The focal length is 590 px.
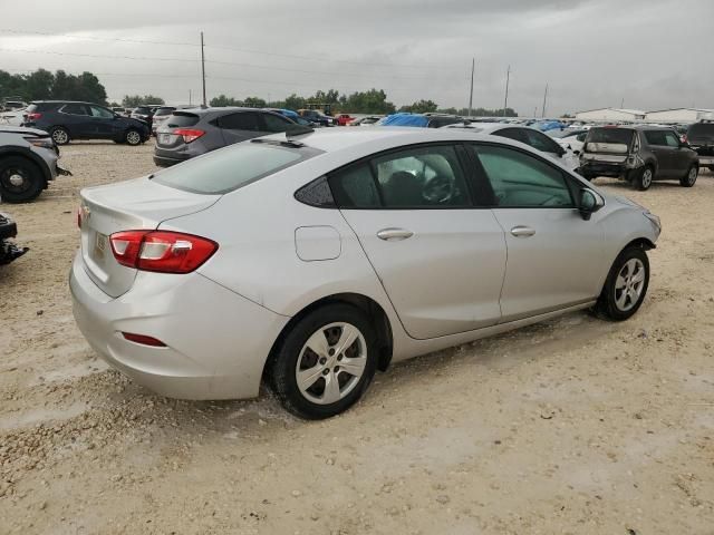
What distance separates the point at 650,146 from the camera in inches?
547

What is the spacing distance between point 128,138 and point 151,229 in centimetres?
2254

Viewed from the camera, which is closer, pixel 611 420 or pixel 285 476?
pixel 285 476

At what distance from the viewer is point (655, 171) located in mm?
13977

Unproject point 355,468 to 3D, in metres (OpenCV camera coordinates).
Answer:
(-0.01, 0.95, 2.76)

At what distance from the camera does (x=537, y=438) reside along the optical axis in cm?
303

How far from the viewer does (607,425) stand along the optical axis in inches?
124

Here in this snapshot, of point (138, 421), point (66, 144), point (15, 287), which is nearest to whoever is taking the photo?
point (138, 421)

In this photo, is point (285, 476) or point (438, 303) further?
point (438, 303)

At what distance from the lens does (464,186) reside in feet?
11.7

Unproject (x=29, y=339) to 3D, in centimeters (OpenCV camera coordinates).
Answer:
(-230, 51, 412)

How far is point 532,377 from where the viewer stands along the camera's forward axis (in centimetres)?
371

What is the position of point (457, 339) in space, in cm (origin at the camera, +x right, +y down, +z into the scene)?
(62, 44, 360)

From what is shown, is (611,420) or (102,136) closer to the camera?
(611,420)

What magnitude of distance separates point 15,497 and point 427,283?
221cm

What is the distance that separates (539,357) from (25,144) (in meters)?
8.32

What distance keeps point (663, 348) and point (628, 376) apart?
0.64 m

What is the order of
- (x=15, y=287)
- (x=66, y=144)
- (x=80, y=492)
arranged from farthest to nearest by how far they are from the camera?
1. (x=66, y=144)
2. (x=15, y=287)
3. (x=80, y=492)

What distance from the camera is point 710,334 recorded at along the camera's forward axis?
448 cm

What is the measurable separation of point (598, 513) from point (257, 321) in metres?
1.70

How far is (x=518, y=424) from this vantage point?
317cm

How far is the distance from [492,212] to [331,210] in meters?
1.14

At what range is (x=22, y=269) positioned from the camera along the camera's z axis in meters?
5.80
